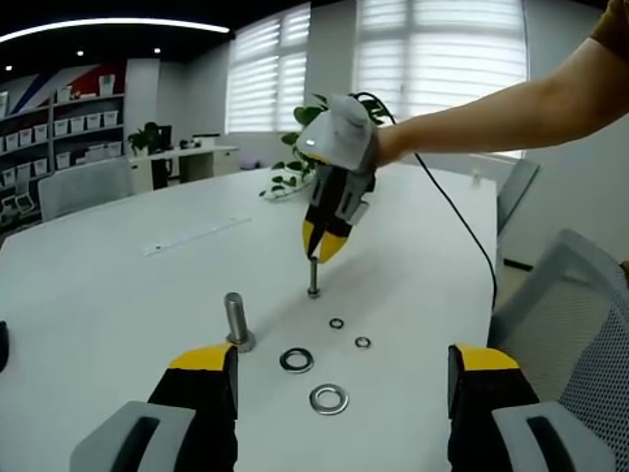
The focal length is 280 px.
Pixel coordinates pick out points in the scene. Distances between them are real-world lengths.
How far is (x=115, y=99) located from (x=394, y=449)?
5.417 metres

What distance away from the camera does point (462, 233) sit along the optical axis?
2.099ft

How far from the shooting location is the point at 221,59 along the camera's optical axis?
383.8 centimetres

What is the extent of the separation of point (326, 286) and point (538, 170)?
3.147 ft

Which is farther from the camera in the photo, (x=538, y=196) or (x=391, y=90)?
(x=391, y=90)

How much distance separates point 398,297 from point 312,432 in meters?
0.245

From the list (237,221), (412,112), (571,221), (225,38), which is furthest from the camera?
(225,38)

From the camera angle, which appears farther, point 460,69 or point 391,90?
point 391,90

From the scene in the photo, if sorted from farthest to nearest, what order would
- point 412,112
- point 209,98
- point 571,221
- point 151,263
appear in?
point 209,98 > point 412,112 > point 571,221 > point 151,263

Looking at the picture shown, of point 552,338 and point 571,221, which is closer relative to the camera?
point 552,338

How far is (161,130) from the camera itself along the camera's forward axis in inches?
121.81

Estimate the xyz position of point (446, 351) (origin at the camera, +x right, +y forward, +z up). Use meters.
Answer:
(0.152, 0.275, -0.137)

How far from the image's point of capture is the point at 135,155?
253.4 centimetres

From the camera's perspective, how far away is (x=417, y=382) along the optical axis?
0.238 meters

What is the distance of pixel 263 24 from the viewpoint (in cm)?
315.7

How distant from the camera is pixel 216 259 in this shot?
1.591 ft

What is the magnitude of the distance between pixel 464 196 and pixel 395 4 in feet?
7.955

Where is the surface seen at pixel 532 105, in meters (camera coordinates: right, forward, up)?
(0.245, 0.213, 0.148)

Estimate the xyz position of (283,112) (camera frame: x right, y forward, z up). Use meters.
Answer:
(-0.422, 3.345, 1.618)

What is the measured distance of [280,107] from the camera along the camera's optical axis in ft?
11.057

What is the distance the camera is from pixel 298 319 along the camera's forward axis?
0.340m

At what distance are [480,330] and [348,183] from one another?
26.0cm

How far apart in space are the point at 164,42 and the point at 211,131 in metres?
2.273
